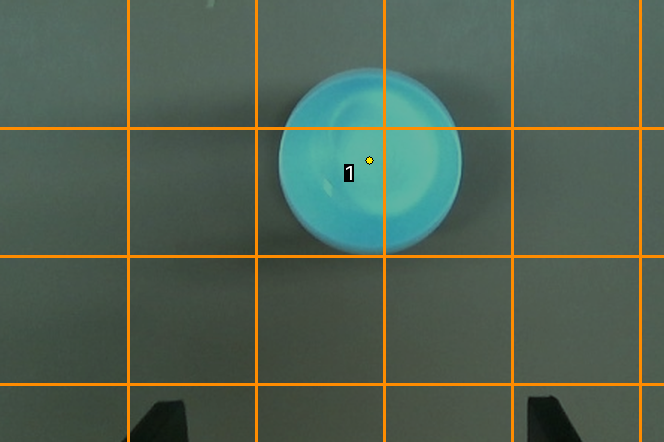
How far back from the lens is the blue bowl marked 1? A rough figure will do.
Somewhere near 42 cm.
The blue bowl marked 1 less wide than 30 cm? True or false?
True
